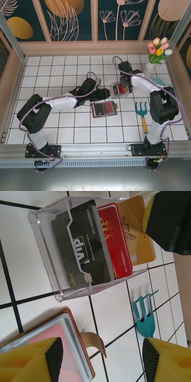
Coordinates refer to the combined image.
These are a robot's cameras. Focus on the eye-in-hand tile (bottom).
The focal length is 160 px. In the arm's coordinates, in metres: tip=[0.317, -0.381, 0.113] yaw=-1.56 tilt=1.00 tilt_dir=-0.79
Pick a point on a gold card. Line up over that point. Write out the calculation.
Gold card: pixel (137, 235)
Going straight down, the gripper lands at: (32, 332)
Error right in the image ≈ 0.102 m
Error up in the image ≈ 0.120 m
Image right, in the arm's axes = (cos(yaw), sin(yaw)) = (cos(-1.56), sin(-1.56)) = (0.011, -1.000)
Image up, in the arm's axes = (-sin(yaw), cos(yaw)) = (1.000, 0.011)
Move = error right * image right + error up * image up = 0.102 * (0.011, -1.000) + 0.120 * (1.000, 0.011) = (0.121, -0.101) m
Target = tip + move = (0.317, -0.381) + (0.121, -0.101) = (0.438, -0.482) m
Length of the move = sqrt(0.121^2 + (-0.101)^2) = 0.158 m
Lined up already (within 0.02 m)? 0.158 >= 0.02, so no
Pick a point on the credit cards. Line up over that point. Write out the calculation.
Credit cards: pixel (81, 250)
Going straight down, the gripper lands at: (32, 332)
Error right in the image ≈ 0.039 m
Error up in the image ≈ 0.089 m
Image right, in the arm's axes = (cos(yaw), sin(yaw)) = (cos(-1.56), sin(-1.56)) = (0.011, -1.000)
Image up, in the arm's axes = (-sin(yaw), cos(yaw)) = (1.000, 0.011)
Move = error right * image right + error up * image up = 0.039 * (0.011, -1.000) + 0.089 * (1.000, 0.011) = (0.089, -0.038) m
Target = tip + move = (0.317, -0.381) + (0.089, -0.038) = (0.406, -0.419) m
Length of the move = sqrt(0.089^2 + (-0.038)^2) = 0.097 m
Lined up already (within 0.02 m)? 0.097 >= 0.02, so no
